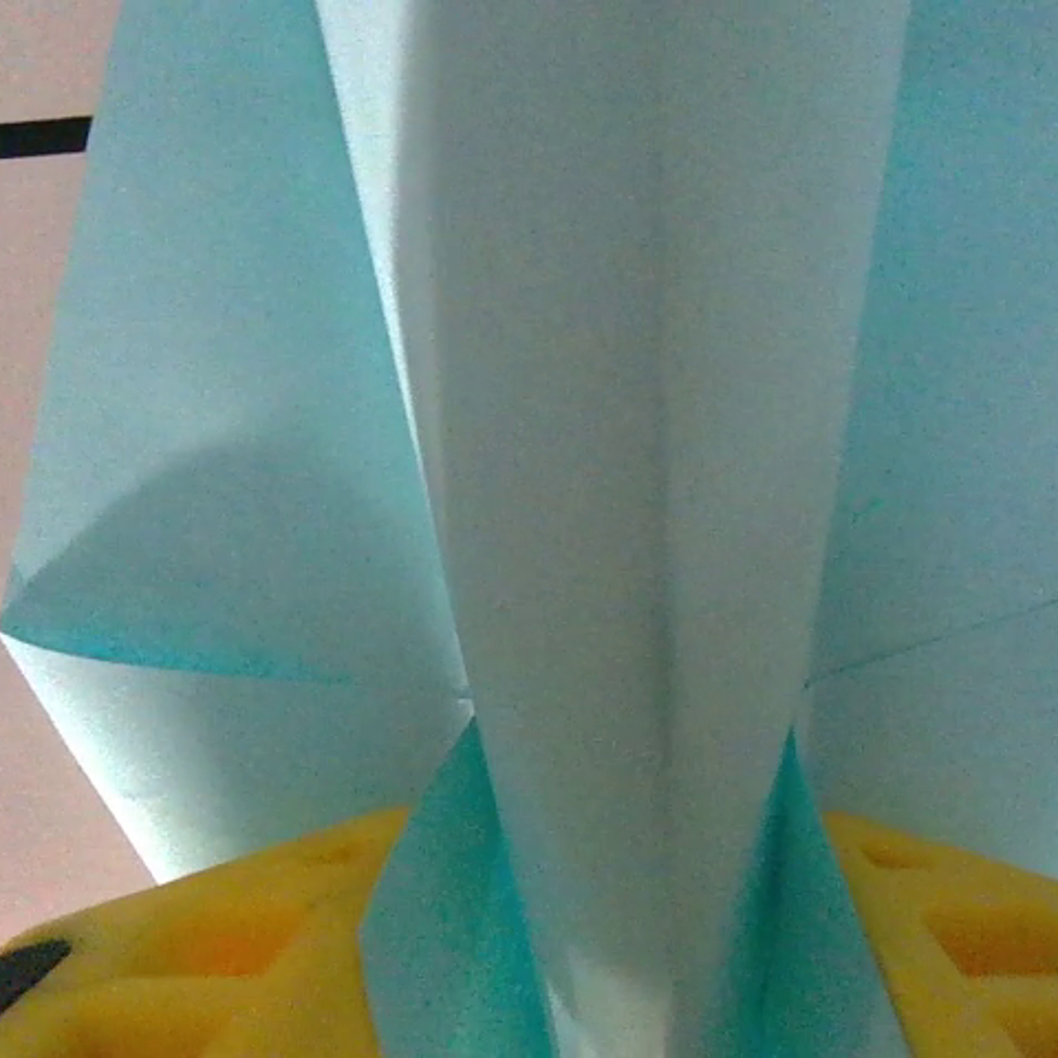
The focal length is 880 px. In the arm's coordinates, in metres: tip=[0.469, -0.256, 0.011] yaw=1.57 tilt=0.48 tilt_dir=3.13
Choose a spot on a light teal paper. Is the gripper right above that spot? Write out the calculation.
Light teal paper: pixel (448, 957)
Going straight down, the gripper lands at: (610, 851)
Offset right in the image ≈ -0.015 m
Offset up in the image ≈ -0.003 m
Image right, in the arm's axes = (cos(yaw), sin(yaw)) = (cos(1.57), sin(1.57)) = (0.001, 1.000)
Image up, in the arm's axes = (-sin(yaw), cos(yaw)) = (-1.000, 0.001)
Move = offset right × image right + offset up × image up = -0.015 × (0.001, 1.000) + (-0.003) × (-1.000, 0.001) = (0.003, -0.015) m
New position = tip + move = (0.469, -0.256) + (0.003, -0.015) = (0.472, -0.271) m
Distance to move = √(0.003² + (-0.015)²) = 0.015 m
Lined up (within 0.02 m)? 0.015 < 0.02, so yes
